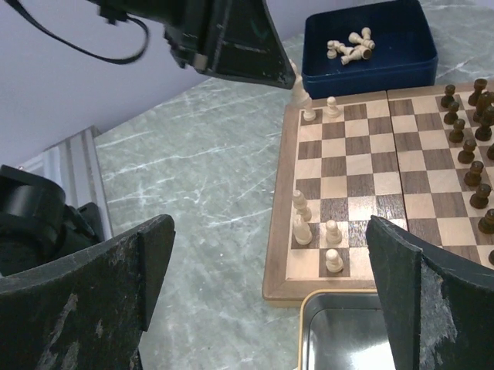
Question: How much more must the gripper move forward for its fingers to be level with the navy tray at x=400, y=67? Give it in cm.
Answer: Estimated 31.6 cm.

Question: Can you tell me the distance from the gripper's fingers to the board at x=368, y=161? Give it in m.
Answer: Looks like 0.271 m.

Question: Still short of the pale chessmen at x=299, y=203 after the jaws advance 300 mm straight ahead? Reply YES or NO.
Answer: NO

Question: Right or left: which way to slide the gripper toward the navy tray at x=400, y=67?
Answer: Right, I think.

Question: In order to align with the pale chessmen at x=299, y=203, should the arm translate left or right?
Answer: For the pale chessmen at x=299, y=203, it's right.

